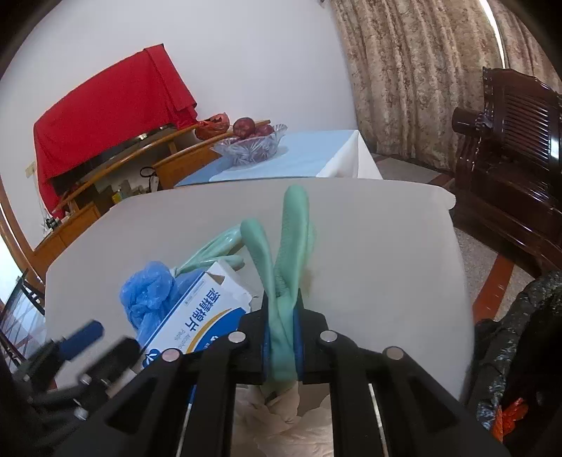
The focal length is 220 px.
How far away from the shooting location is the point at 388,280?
7.58 inches

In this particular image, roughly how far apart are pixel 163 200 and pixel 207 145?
2.467ft

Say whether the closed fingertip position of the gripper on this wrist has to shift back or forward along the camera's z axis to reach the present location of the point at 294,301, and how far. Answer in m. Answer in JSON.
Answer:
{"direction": "back", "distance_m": 0.032}

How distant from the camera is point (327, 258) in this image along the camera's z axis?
24.0cm

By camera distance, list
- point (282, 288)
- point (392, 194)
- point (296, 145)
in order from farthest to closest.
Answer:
point (296, 145)
point (392, 194)
point (282, 288)

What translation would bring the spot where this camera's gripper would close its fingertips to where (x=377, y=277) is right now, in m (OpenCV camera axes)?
(0.095, 0.001, 0.070)

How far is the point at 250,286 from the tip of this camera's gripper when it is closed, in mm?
110

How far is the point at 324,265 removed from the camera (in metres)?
0.233

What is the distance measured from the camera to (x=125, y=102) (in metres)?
0.878

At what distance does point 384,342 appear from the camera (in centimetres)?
14.5

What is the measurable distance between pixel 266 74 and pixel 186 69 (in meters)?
0.701

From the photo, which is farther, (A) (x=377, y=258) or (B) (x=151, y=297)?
(A) (x=377, y=258)

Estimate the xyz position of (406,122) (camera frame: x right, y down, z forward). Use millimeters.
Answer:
(1166, -1092, 1544)

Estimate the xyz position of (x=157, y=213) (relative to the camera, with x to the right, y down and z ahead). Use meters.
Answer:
(-0.340, -0.072, 0.523)

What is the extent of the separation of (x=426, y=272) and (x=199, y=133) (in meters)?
1.484

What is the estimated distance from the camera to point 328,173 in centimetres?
47.1

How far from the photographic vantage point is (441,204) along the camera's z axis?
10.64 inches

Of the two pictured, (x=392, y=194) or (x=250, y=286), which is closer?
(x=250, y=286)

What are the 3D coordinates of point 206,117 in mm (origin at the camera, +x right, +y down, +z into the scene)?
(-595, -968, 1440)

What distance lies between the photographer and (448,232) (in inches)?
8.66

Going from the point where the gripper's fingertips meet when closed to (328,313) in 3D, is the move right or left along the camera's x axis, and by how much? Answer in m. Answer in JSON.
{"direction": "right", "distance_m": 0.041}

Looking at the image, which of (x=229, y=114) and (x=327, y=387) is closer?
(x=327, y=387)

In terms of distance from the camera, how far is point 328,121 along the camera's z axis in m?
2.007

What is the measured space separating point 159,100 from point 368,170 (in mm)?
1285

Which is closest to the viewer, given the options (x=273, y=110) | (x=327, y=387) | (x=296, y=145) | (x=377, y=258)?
(x=327, y=387)

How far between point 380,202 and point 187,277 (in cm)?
28.5

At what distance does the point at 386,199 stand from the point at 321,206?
0.350 ft
